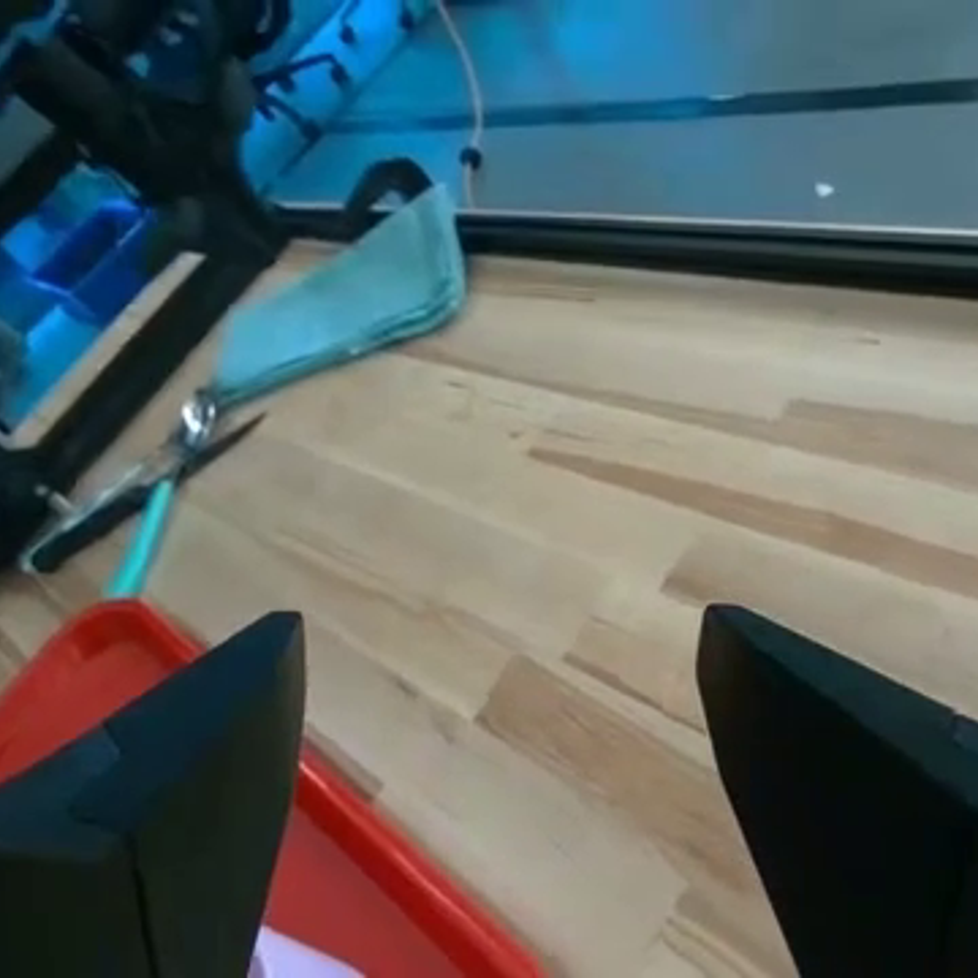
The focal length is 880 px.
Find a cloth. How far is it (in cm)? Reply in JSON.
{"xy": [387, 289], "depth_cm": 63.5}
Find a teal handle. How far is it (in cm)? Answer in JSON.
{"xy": [145, 544], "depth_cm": 61.1}
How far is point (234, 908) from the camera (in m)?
0.078
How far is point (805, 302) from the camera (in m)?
0.439
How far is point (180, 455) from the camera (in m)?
0.661
